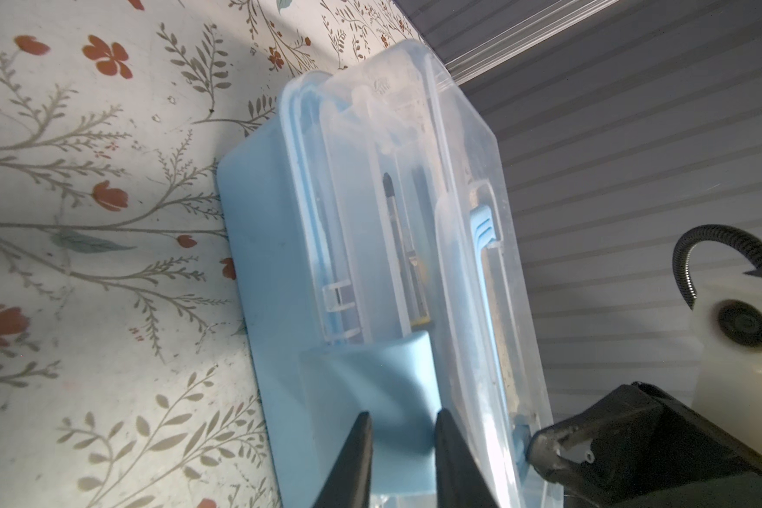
**Question:** aim check on the light-blue latch at [391, 374], tolerance 1 inch
**Answer:** yep

